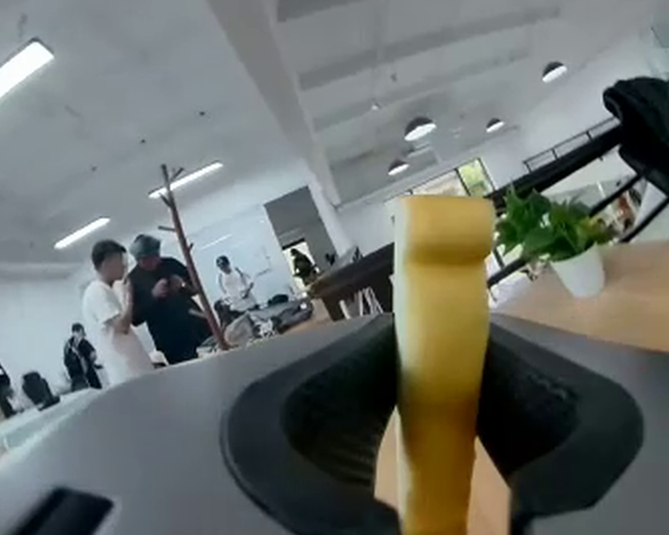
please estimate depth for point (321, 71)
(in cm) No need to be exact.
416 cm.
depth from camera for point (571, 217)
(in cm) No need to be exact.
49 cm.
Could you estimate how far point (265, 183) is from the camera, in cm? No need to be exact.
570 cm.
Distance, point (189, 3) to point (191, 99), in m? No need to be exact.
1.68 m.
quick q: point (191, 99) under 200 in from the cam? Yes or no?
Yes.
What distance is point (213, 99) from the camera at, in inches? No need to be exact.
157 in.
